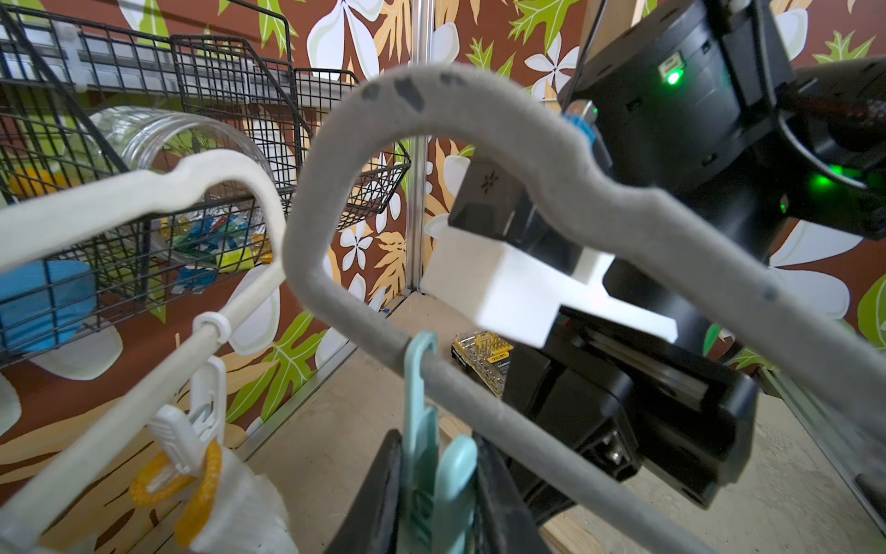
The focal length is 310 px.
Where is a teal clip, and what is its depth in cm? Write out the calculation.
Pixel: (438, 497)
Edges: (403, 442), (475, 445)
Span in pixels = sqrt((475 - 403)^2 + (445 - 442)^2) = 72 px
True span ≈ 1.8 cm
Depth = focal length * true span / span in pixels = 310 * 1.8 / 72 = 7.8 cm
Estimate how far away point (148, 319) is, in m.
0.28
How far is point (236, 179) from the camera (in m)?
0.13
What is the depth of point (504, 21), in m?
0.55
